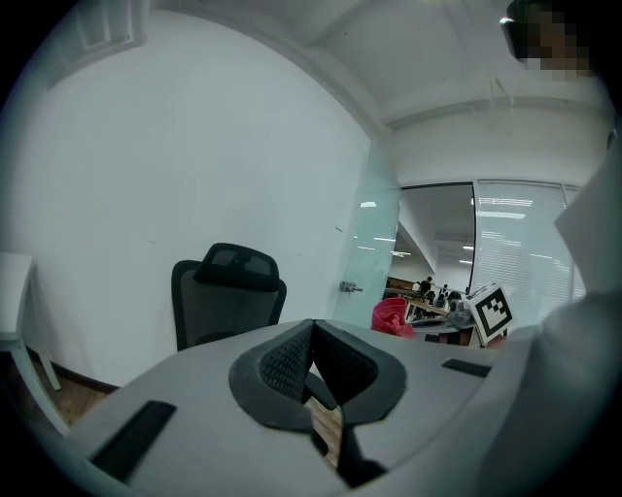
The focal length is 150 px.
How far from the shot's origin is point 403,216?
2293mm

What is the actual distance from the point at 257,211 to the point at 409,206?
8.654ft

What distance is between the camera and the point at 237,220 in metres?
0.672

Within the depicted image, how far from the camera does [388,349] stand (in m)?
0.062

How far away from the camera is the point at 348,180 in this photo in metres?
1.138

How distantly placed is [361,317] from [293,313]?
2.534 ft

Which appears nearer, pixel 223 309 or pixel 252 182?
pixel 223 309

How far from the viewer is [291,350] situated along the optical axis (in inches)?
3.06

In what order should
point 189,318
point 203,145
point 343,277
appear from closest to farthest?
point 189,318
point 203,145
point 343,277

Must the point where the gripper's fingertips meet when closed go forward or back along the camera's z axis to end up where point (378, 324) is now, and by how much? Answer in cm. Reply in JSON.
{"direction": "forward", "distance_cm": 7.8}

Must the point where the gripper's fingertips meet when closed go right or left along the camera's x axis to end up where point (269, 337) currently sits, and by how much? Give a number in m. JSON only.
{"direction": "left", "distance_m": 0.034}

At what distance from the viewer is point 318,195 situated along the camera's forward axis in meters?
0.964

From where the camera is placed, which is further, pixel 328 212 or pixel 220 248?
pixel 328 212

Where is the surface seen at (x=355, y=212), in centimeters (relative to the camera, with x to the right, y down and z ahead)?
(37.2, -31.3, 121.5)

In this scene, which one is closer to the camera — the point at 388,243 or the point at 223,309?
the point at 223,309

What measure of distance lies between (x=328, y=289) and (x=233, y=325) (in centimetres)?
72.6

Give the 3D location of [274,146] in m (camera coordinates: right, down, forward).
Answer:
(-0.216, -0.592, 0.734)

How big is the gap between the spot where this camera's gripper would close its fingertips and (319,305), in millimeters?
1025

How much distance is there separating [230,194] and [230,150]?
0.230 m

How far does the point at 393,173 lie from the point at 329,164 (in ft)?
3.686

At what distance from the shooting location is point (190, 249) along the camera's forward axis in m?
0.551

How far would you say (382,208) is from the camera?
1.436 metres

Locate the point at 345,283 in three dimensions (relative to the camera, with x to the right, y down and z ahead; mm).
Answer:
(240, 257, 1022)

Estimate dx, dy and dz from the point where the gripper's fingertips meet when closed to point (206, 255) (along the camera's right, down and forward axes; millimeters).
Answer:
(-395, -26, 362)

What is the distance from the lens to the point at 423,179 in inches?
58.58

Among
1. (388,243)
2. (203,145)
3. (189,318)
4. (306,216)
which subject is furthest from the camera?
(388,243)

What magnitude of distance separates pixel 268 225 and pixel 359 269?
84.4cm
